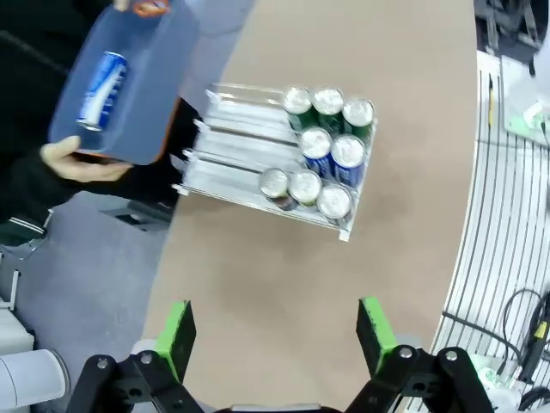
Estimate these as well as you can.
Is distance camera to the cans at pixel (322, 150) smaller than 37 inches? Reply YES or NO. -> YES
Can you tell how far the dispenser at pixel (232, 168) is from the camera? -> 25.7 inches
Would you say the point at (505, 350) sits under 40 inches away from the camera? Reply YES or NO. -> YES
